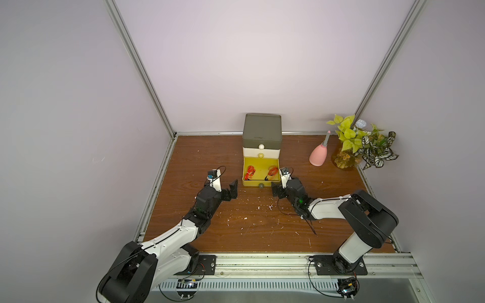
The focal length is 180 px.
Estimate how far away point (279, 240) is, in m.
0.815
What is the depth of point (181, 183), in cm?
101.1
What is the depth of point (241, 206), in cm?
92.0
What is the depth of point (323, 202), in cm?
62.1
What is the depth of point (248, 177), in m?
1.011
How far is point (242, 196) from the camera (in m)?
0.952
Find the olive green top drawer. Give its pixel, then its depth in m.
(261, 143), 0.936 m
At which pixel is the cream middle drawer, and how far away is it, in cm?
(247, 152), 99.0 cm
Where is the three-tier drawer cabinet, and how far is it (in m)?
(262, 133), 0.946 m
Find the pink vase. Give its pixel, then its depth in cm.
(318, 156), 102.4 cm
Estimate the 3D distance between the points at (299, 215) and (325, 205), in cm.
14.1
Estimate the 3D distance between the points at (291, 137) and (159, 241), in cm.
96.5
